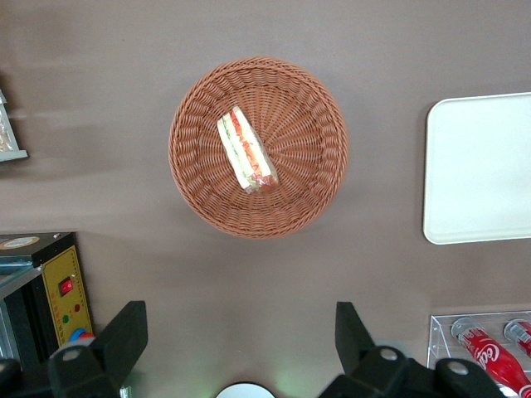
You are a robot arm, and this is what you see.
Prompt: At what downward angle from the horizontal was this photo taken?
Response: 77°

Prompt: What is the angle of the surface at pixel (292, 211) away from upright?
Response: 38°

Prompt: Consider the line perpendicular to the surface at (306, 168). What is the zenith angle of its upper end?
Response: 2°

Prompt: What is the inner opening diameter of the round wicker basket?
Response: 27.3 centimeters

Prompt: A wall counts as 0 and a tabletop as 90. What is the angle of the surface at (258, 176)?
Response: 66°

